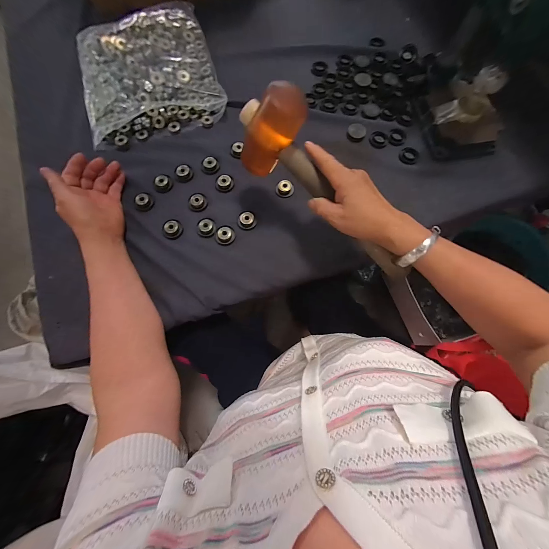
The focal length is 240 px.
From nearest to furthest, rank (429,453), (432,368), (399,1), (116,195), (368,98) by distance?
(429,453) → (432,368) → (116,195) → (368,98) → (399,1)

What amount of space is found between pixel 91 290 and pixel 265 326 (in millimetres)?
428

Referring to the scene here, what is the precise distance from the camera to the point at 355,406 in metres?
0.195

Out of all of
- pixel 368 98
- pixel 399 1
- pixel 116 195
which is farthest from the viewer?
pixel 399 1

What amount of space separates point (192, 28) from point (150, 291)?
569 millimetres

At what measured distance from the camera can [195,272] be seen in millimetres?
375

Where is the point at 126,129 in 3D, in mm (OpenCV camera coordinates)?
(-276, -270, 448)

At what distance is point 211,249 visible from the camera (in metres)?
0.389

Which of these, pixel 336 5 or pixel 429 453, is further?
pixel 336 5

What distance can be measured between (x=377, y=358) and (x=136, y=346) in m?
0.295

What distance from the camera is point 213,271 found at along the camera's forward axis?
378 mm

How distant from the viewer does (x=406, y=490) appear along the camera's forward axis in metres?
0.132

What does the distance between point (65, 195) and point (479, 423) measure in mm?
508

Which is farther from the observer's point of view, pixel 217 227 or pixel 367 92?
pixel 367 92

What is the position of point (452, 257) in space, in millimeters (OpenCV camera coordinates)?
(192, -19, 259)

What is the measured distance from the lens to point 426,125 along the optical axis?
447 millimetres

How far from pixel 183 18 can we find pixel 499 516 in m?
0.815

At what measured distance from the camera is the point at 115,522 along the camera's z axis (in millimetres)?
173

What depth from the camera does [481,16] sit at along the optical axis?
372 mm

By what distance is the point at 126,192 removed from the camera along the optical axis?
421mm

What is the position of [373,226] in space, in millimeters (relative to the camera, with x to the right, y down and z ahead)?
(112, -54, 271)

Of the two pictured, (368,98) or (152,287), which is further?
(368,98)

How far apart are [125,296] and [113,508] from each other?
0.236 m
